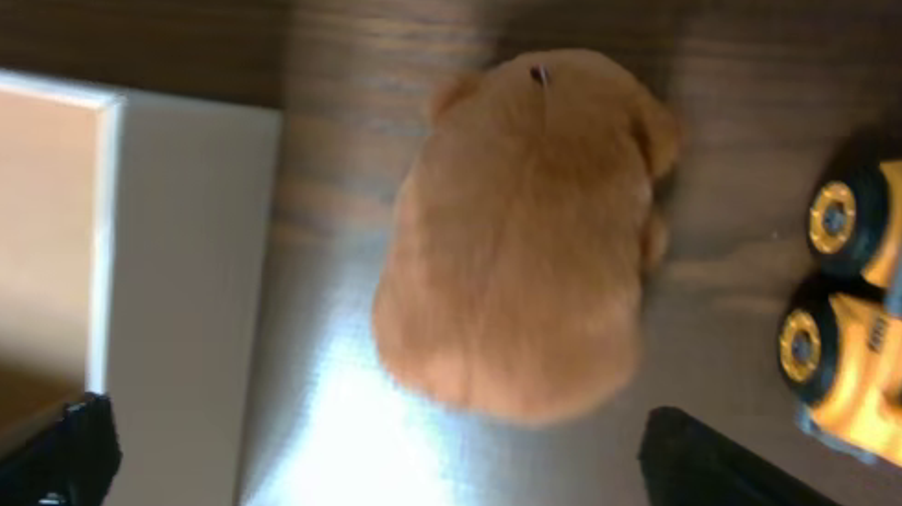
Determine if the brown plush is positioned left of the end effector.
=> no
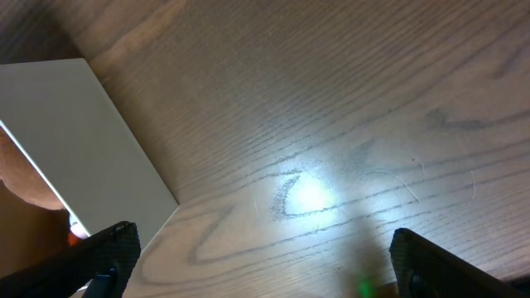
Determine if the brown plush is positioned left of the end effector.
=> yes
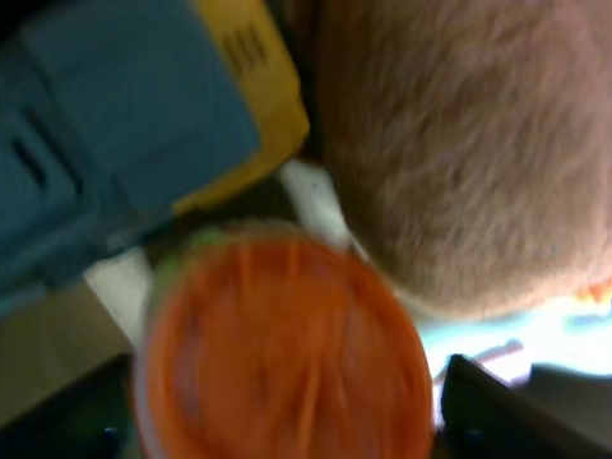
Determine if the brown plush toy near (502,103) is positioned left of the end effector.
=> no
